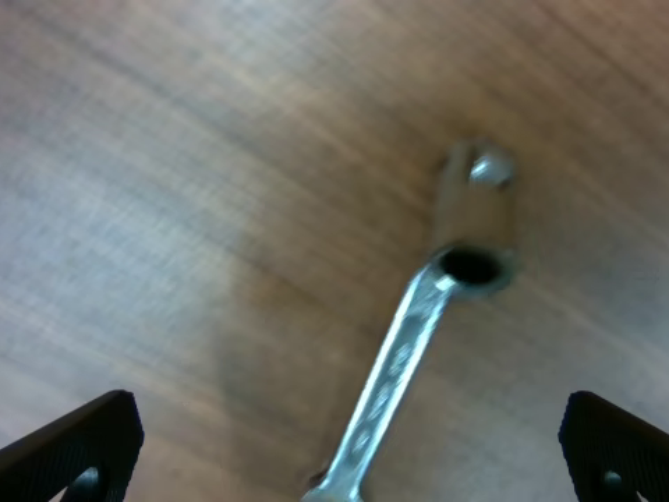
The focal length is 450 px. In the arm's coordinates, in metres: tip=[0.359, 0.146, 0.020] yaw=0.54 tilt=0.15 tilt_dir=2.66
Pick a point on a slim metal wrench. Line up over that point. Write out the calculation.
Slim metal wrench: pixel (467, 271)
Spot straight below the gripper: (360, 335)
Gap right in the image ≈ 0.021 m
Gap up in the image ≈ 0.034 m
Image right, in the arm's axes = (cos(yaw), sin(yaw)) = (cos(0.54), sin(0.54)) = (0.858, 0.514)
Image up, in the arm's axes = (-sin(yaw), cos(yaw)) = (-0.514, 0.858)
Move = gap right · image right + gap up · image up = 0.021 · (0.858, 0.514) + 0.034 · (-0.514, 0.858) = (0.001, 0.040) m
Goal = tip + move = (0.359, 0.146) + (0.001, 0.040) = (0.360, 0.186) m
Length of the move = √(0.001² + 0.040²) = 0.040 m
Lined up already (within 0.02 m)? 0.040 ≥ 0.02, so no
